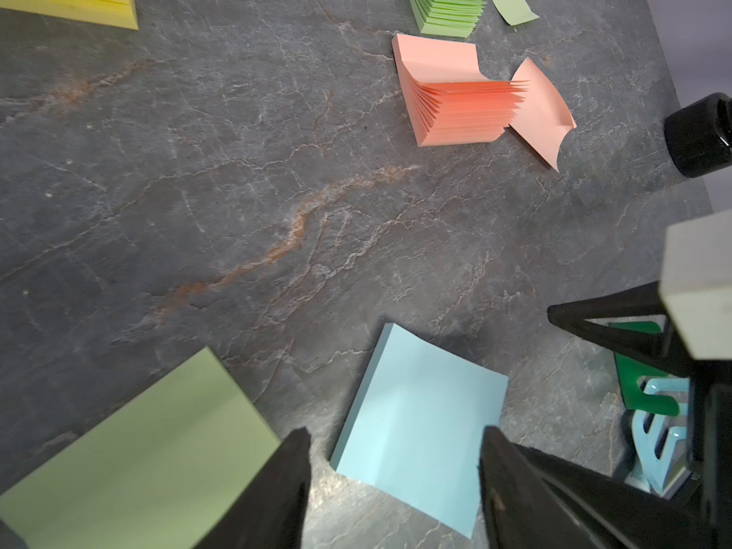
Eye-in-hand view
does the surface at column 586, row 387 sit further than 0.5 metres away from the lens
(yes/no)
no

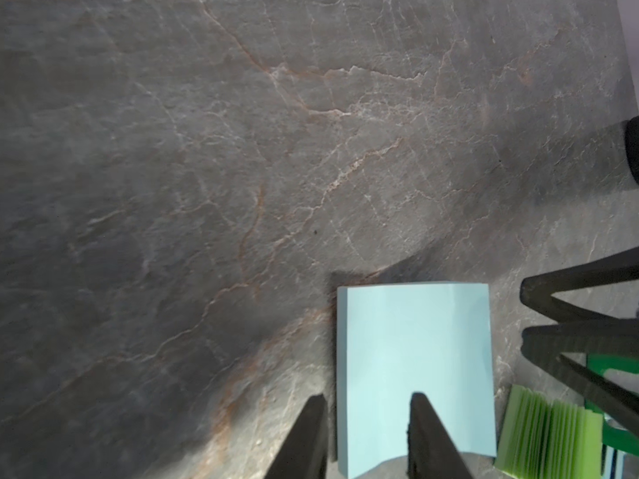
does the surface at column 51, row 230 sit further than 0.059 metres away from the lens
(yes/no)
yes

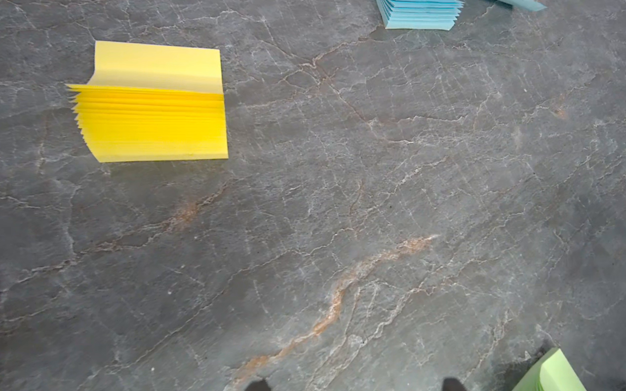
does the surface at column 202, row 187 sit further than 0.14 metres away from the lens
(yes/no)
yes

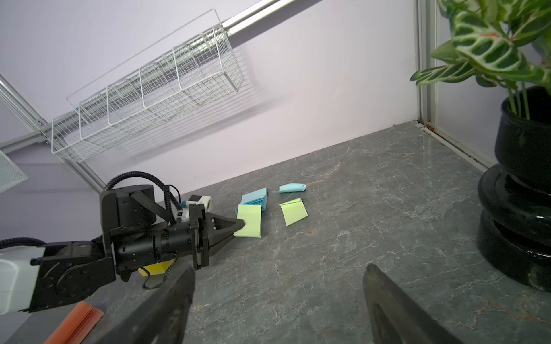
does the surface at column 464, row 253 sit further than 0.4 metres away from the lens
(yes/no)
no

